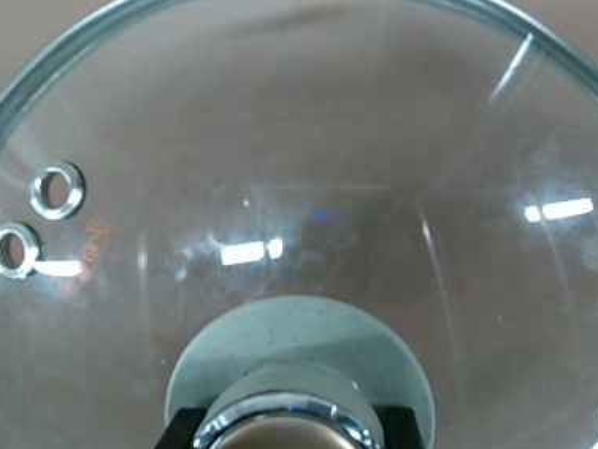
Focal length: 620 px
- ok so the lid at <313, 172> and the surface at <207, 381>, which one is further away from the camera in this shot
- the lid at <313, 172>
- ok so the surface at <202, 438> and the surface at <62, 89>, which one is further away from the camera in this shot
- the surface at <62, 89>
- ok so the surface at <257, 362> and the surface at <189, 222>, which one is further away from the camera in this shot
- the surface at <189, 222>
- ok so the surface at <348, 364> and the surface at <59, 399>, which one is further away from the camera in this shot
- the surface at <59, 399>
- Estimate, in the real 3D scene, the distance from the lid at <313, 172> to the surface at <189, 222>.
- approximately 5 cm
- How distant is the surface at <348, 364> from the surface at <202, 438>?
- approximately 4 cm
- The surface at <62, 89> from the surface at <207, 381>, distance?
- approximately 10 cm
